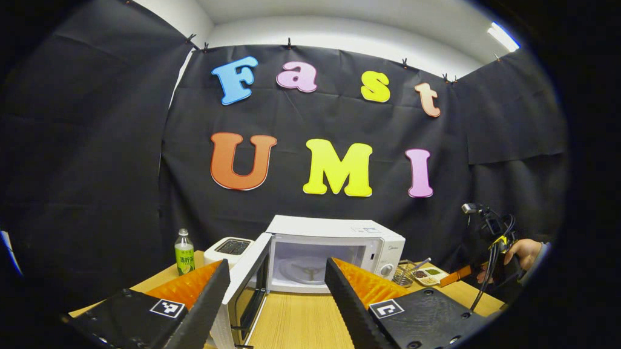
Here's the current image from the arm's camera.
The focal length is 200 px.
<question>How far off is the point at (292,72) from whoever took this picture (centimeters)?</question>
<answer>Around 93.0 centimeters</answer>
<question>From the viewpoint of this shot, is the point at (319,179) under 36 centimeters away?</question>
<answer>No</answer>
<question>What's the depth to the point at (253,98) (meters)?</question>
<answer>Around 0.884 meters</answer>
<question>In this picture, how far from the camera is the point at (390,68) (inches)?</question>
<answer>Around 39.5 inches</answer>
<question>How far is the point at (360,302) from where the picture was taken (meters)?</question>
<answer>Around 0.079 meters</answer>
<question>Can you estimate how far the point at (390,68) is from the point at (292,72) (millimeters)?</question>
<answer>Around 642 millimeters</answer>
